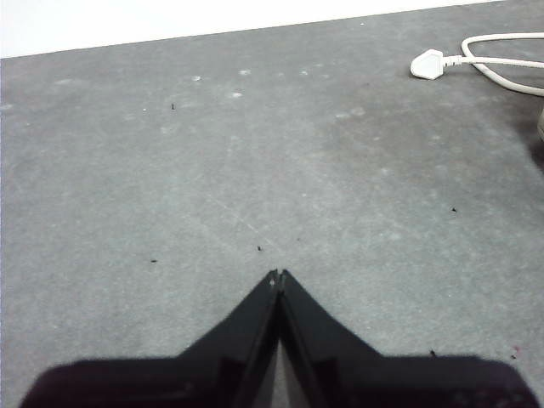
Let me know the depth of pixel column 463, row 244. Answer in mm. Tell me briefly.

From where the picture was taken, pixel column 463, row 244 is about 263 millimeters away.

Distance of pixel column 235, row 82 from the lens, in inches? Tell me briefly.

From where the picture was taken, pixel column 235, row 82 is about 19.9 inches away.

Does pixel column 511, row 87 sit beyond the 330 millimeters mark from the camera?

yep

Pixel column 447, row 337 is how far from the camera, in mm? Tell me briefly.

The estimated depth of pixel column 447, row 337 from the camera is 212 millimeters.

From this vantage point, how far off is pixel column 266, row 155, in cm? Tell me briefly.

Pixel column 266, row 155 sits 36.6 centimeters from the camera.

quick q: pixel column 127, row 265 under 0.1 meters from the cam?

nope

